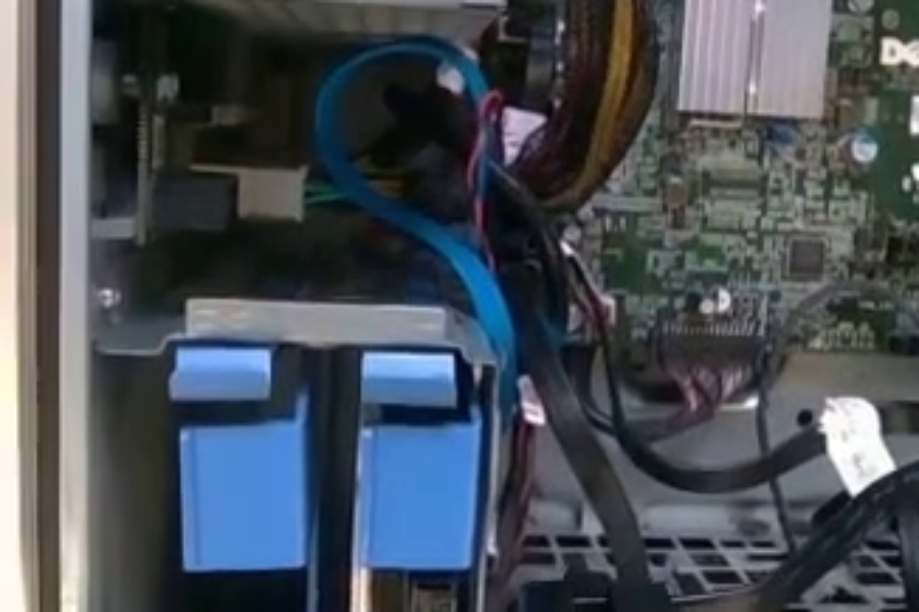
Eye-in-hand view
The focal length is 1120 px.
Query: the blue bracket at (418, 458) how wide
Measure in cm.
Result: 2.1 cm
